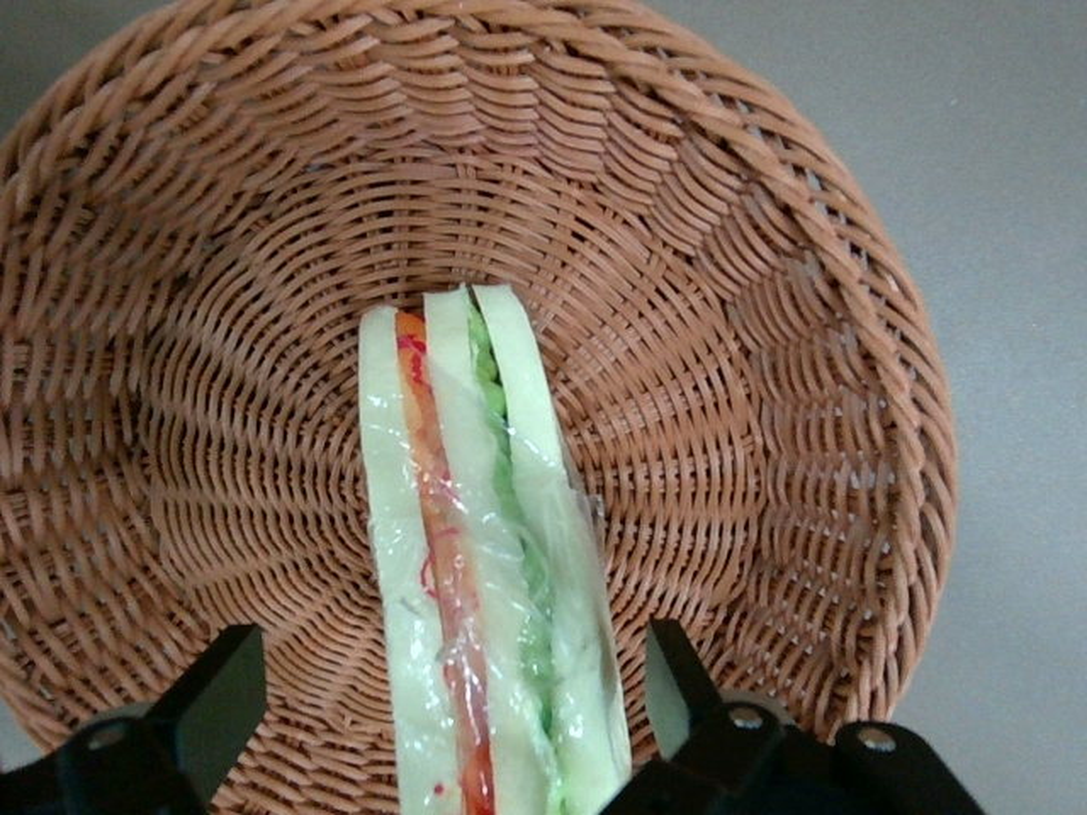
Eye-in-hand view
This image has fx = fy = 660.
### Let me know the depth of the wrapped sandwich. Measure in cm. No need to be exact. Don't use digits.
fifteen centimetres

